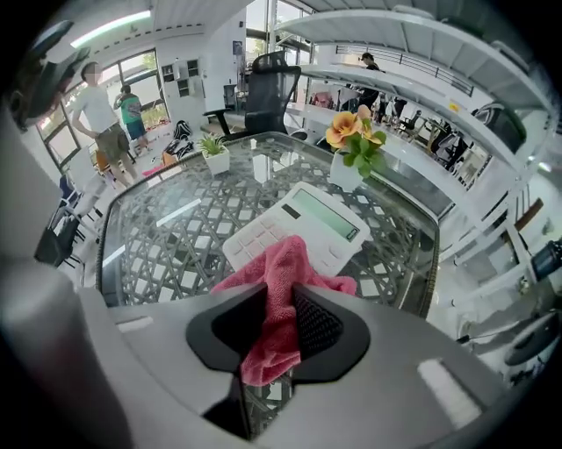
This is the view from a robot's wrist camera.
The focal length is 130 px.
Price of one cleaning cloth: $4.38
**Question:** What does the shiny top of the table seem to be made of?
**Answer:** Glass, over a patterned lattice

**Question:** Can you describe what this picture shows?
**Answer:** A gripper holds a pinkish-red cloth over a glass-topped table with a calculator and two small potted plants, in a bright workspace with people in the background.

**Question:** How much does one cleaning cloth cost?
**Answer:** One cleaning cloth costs $4.38.

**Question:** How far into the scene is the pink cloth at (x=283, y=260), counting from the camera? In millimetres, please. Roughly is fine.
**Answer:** 110

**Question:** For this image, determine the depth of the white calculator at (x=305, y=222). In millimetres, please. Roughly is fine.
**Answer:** 165

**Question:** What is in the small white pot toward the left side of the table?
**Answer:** A small spiky green plant

